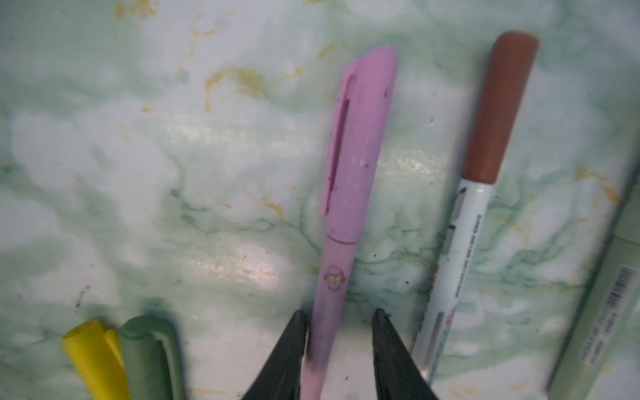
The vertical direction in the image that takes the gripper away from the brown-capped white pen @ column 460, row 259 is down.
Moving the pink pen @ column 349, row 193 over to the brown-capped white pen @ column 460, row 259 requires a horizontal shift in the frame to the right.
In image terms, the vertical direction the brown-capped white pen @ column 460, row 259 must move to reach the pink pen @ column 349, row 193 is up.
